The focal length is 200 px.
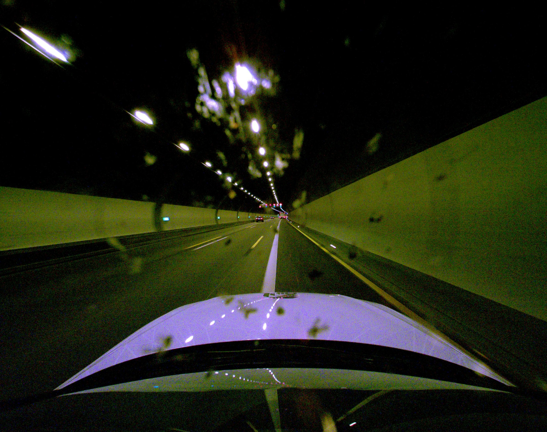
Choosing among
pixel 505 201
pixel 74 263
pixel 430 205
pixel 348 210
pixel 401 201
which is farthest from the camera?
pixel 348 210

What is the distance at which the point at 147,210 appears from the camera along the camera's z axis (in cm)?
2005

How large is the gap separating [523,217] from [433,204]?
6.09 ft

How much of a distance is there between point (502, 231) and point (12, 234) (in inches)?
702

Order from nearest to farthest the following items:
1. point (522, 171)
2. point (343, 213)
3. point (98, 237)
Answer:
point (522, 171) → point (343, 213) → point (98, 237)

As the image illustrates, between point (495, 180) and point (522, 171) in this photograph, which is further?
point (495, 180)

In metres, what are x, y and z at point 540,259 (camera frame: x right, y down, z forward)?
(3.70, 0.62, 2.87)

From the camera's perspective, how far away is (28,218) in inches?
418

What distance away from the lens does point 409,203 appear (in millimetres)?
5891

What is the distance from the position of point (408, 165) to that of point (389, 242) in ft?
8.14

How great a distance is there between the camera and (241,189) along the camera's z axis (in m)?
44.0

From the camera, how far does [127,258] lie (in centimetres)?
811

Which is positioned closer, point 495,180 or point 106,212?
point 495,180

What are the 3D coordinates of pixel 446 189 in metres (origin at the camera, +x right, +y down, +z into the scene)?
(3.80, -0.57, 4.61)

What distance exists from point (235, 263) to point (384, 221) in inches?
213

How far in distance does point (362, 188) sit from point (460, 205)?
15.8 ft

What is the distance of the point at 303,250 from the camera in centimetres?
895

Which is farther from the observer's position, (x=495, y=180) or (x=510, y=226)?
(x=495, y=180)

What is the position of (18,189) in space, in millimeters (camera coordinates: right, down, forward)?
(-12661, -1246, 10021)

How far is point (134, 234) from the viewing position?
18.0 metres

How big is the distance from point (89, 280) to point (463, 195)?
8.97 meters

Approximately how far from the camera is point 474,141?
3790 millimetres

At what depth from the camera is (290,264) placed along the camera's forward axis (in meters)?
6.43
